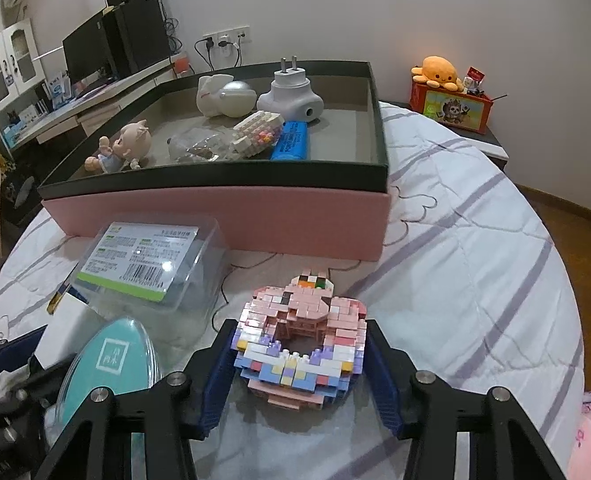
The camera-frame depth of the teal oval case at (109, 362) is 3.5in.
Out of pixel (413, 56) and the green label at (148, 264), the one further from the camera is pixel (413, 56).
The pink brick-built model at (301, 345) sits 4.4in from the camera.
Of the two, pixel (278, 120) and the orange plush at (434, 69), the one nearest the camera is pixel (278, 120).
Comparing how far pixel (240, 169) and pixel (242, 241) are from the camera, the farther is pixel (242, 241).
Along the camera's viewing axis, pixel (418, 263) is 5.4in out.
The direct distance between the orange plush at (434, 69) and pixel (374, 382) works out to 43.1in.
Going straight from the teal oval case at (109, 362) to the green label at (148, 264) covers 2.0in.
